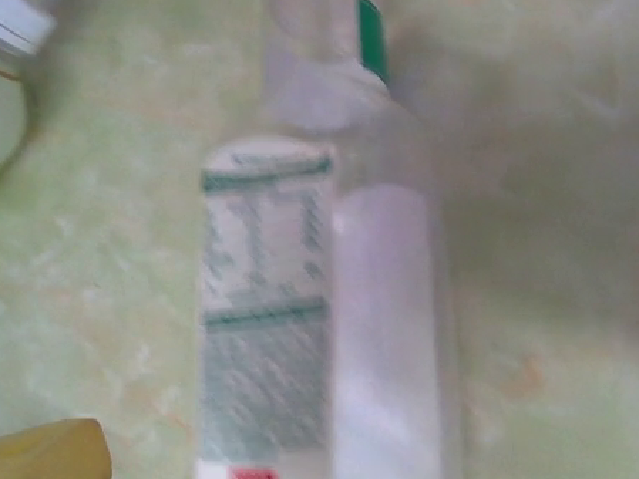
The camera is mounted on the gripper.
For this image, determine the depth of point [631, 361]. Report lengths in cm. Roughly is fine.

16 cm.

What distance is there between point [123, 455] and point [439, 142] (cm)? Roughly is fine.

16 cm.

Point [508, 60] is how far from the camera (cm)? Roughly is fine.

19 cm.

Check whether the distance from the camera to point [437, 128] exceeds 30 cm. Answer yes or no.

No.

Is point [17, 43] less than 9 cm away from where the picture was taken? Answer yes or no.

No.

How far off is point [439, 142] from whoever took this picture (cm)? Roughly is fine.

19 cm.

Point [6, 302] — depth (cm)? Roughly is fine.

25 cm.

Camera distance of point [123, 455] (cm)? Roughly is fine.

22 cm.

